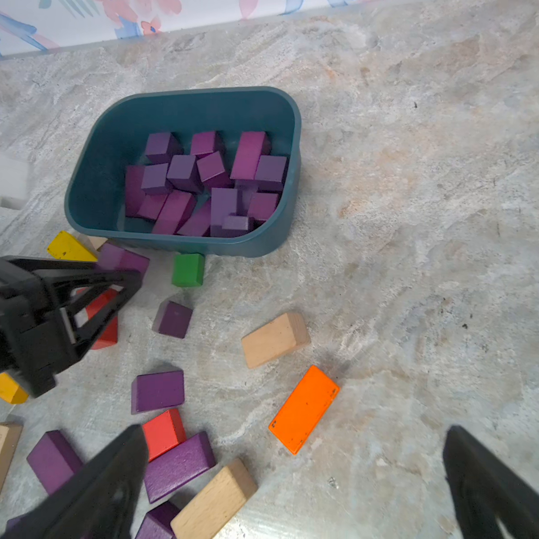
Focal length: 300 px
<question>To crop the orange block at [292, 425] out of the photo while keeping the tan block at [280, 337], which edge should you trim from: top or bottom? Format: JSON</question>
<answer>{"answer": "bottom"}</answer>
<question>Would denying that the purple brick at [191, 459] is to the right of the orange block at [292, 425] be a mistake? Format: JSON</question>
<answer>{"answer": "no"}</answer>
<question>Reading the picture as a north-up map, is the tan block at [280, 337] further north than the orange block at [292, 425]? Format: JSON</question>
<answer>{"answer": "yes"}</answer>
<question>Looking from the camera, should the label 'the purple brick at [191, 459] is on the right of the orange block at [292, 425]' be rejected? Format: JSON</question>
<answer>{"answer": "yes"}</answer>
